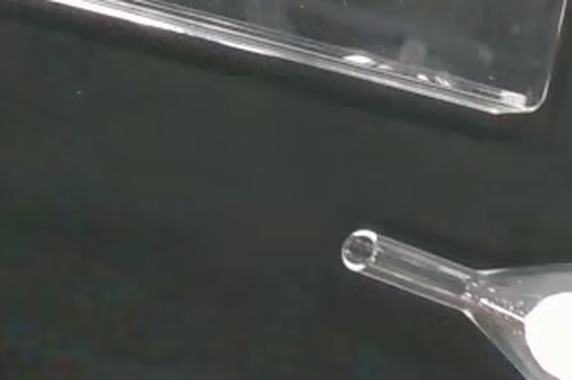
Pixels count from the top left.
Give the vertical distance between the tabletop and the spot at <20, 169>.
0.0 cm
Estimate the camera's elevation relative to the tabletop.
32.9 cm
